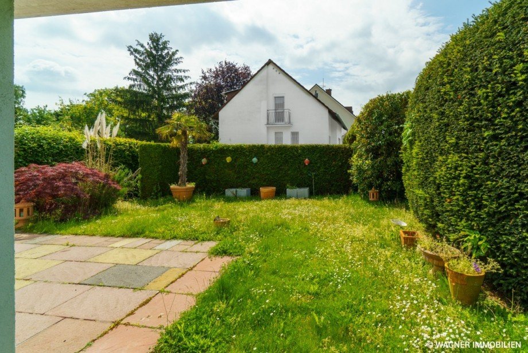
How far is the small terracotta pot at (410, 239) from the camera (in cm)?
383.6
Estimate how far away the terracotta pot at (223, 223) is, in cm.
512.5
